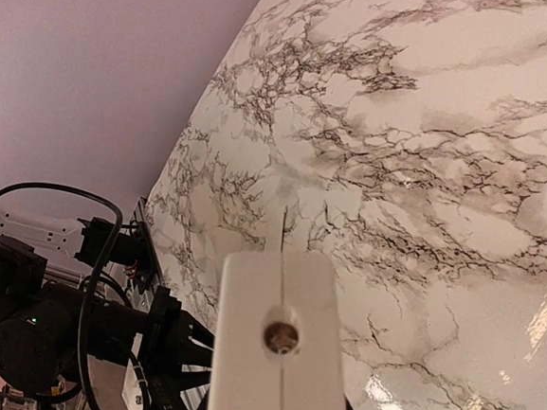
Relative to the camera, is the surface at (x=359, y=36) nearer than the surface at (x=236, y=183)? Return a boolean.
true

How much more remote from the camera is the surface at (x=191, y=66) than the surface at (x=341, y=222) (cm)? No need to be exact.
about 45 centimeters

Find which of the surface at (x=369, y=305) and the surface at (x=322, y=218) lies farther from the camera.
the surface at (x=322, y=218)

